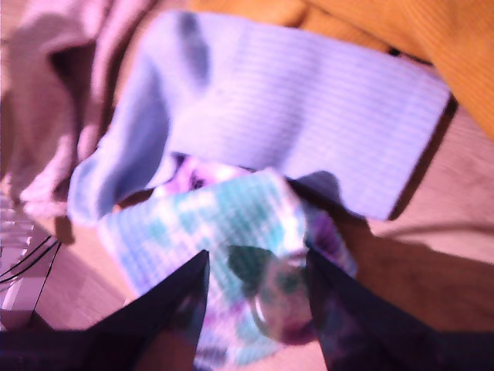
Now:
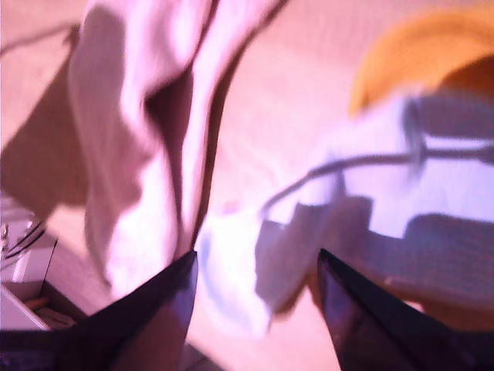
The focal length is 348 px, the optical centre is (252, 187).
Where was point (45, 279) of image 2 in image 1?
[34, 309]
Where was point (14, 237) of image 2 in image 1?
[7, 263]
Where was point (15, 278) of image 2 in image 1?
[4, 306]
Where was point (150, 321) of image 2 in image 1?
on the gripper
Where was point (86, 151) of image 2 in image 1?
[13, 100]
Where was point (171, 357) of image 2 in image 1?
on the gripper
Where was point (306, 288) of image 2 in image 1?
hidden
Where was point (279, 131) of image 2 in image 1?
hidden
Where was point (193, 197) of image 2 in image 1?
[90, 135]
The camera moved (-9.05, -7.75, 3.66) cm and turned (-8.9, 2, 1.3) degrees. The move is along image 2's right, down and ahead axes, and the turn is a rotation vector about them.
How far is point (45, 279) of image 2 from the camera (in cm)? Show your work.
Same point in image 1: (34, 309)
Lens distortion: small
Corrected for the turn = (34, 309) rotated by (8.9, -2, -1.3) degrees = (29, 258)
Parallax in y = 258 - 279 = -21 px
Pixels from centre = 258 - 187 = 71 px
Depth = (focal length * move down - pixels from centre * move ahead) / parallax = (348 * (-7.75) - 71 * 3.66) / (-21) = (-2697 - 259.86) / (-21) = -2956.86 / (-21) = 140.8 cm
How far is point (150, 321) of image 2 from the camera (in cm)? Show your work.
Same point in image 1: it moves with the camera, so can't triangulate
Estimated depth ~ 8.5 cm
